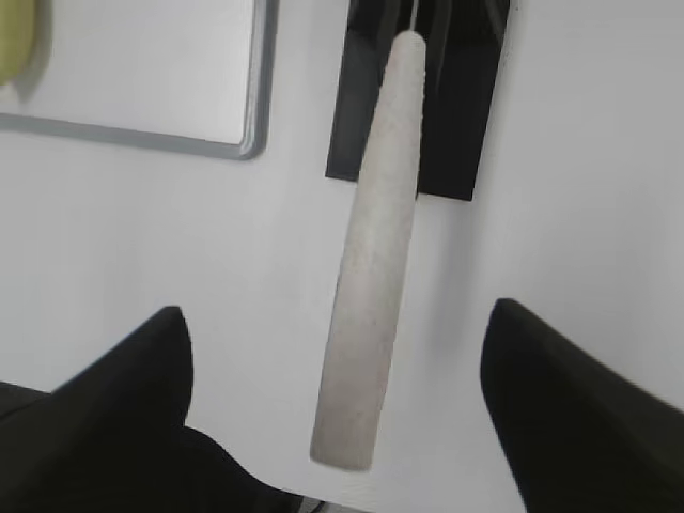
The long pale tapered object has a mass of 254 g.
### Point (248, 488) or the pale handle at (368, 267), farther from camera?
Point (248, 488)

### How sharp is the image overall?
Slightly soft and a bit blurry

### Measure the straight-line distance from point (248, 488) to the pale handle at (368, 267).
23.1 cm

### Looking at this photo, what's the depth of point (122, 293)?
31.5 cm

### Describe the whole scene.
A long, pale, tapered object with a thin rod at its narrow end lies across a white surface, partly over a black item. Part of a grey-rimmed tray or panel is at the upper left, with a yellow-green object at the corner. Dark gripper fingers reach in from the lower left and lower right.

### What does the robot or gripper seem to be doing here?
It seems to be positioned to grasp the long pale object between its fingers.

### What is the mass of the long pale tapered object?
254 g

